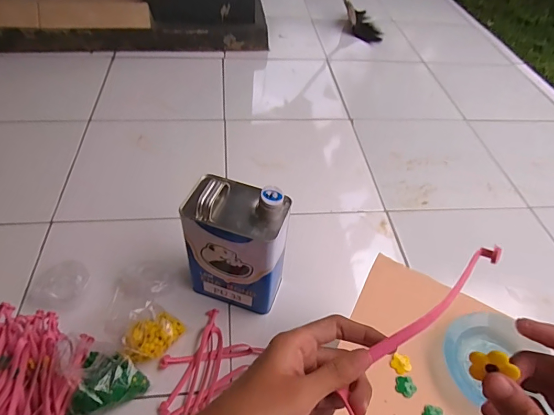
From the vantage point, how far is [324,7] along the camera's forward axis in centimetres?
202.0

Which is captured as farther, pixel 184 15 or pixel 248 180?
pixel 184 15

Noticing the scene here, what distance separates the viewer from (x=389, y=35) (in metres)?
1.590

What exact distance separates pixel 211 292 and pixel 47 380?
292 mm

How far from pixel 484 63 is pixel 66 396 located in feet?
5.952

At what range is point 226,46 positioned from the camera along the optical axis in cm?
141.7

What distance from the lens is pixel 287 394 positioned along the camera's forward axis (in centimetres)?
22.2

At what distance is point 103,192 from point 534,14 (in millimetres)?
2614

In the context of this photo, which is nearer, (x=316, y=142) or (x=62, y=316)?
(x=62, y=316)

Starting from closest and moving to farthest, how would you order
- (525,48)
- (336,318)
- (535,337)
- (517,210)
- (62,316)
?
(535,337), (336,318), (62,316), (517,210), (525,48)

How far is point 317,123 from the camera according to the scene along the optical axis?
1.179 meters

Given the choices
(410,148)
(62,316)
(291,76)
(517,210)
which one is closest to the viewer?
(62,316)

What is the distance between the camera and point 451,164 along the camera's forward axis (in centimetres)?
109.4

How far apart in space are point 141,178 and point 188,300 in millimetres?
379

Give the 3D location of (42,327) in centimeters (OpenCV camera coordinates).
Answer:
(-37.3, 19.1, 61.7)

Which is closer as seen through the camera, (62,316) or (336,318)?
(336,318)

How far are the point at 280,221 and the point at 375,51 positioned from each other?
1172 millimetres

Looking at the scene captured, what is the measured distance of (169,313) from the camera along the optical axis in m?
0.722

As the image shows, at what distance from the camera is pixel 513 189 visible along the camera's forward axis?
3.408ft

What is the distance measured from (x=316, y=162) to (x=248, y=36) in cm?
65.8

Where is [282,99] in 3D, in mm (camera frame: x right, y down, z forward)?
(23, -433, 1550)

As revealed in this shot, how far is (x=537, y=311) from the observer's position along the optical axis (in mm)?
826

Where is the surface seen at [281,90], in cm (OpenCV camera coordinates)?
(1.7, -46.4, 153.5)
